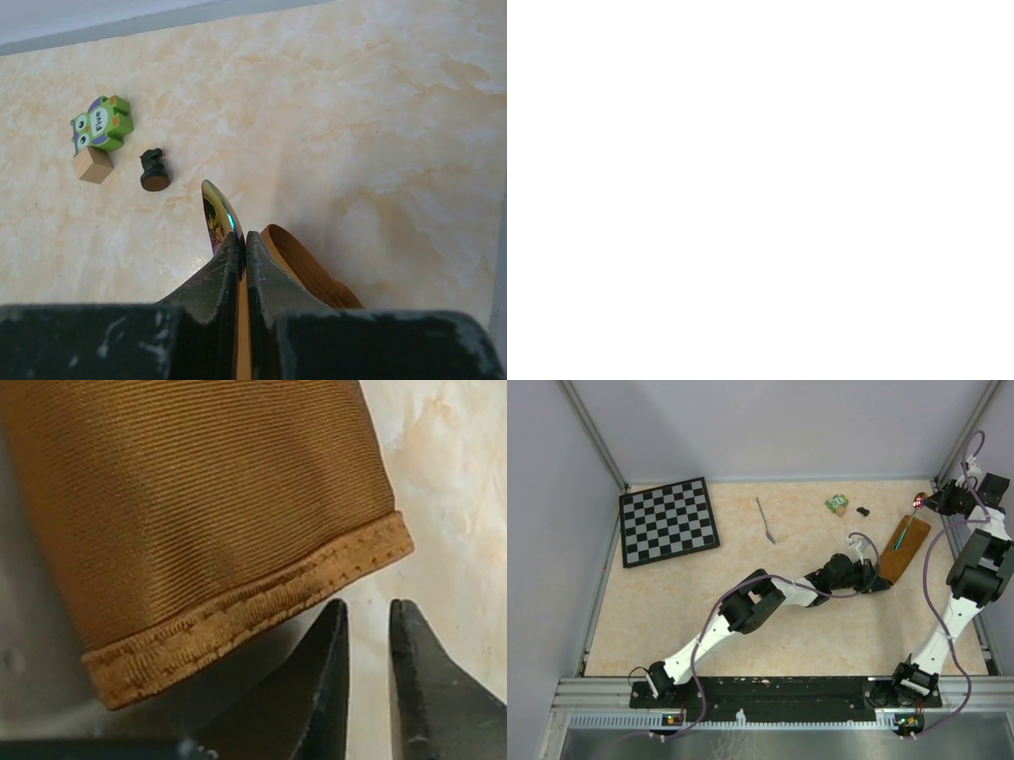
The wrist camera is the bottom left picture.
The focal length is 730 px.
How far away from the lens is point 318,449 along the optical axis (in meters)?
0.127

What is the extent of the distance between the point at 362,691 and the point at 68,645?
7.5 centimetres

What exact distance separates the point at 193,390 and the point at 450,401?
0.478 ft

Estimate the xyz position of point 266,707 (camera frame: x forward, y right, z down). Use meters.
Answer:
(0.092, 0.002, 0.017)

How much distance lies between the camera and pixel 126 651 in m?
0.100

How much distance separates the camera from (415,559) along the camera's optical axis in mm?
195

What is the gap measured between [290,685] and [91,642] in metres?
0.027

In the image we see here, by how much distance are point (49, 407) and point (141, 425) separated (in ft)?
0.039

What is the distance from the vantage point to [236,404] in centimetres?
11.6

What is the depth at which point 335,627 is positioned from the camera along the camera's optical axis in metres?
0.127

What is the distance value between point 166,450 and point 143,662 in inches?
1.17

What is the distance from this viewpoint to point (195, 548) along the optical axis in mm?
106

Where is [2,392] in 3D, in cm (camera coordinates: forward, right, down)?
(10.3, -3.3, -2.4)

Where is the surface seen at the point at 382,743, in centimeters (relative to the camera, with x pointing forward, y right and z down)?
(16.8, 3.0, 4.0)

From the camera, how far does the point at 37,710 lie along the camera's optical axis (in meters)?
0.110

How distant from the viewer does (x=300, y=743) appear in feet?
0.253

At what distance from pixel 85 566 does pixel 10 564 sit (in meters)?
0.016

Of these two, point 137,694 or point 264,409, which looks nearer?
point 137,694

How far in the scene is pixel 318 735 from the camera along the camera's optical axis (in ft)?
0.285
